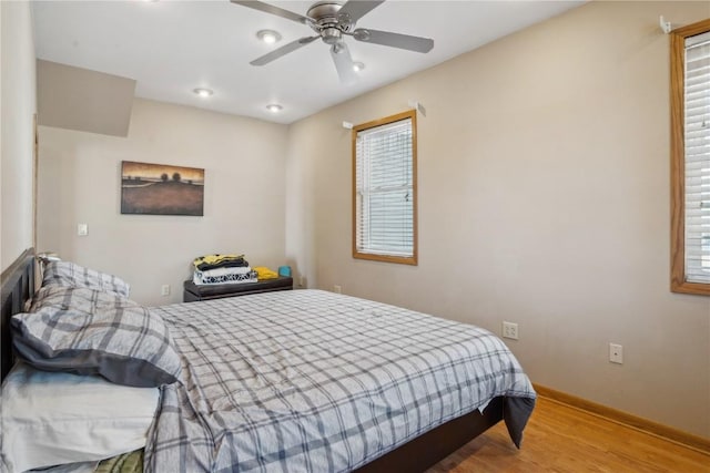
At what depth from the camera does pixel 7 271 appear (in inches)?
49.5

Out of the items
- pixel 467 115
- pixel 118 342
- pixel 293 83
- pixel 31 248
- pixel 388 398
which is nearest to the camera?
pixel 118 342

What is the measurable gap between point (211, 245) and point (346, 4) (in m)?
3.34

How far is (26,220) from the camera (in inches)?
82.0

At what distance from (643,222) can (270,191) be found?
13.2ft

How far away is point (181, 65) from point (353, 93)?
5.47 feet

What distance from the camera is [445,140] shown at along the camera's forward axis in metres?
3.10

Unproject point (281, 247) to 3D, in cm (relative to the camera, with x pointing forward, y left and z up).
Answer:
(499, 103, -15)

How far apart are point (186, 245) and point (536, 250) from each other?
3.65 m

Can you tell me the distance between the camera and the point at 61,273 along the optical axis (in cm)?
180

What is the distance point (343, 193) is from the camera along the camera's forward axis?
13.6 feet

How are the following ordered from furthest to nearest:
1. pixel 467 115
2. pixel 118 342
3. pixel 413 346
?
1. pixel 467 115
2. pixel 413 346
3. pixel 118 342

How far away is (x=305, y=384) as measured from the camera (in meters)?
1.28

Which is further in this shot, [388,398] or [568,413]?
[568,413]

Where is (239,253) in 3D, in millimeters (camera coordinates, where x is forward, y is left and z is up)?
(4605, 1490, -214)

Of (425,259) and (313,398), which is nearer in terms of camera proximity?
(313,398)

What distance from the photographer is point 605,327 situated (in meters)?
2.25

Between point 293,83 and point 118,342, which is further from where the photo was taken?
point 293,83

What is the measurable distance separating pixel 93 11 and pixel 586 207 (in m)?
3.44

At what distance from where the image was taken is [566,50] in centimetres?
239

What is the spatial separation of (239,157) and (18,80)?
2.91 m

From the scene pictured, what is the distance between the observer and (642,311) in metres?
2.10

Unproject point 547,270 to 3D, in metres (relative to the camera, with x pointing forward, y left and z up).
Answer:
(2.49, -1.34, -0.24)
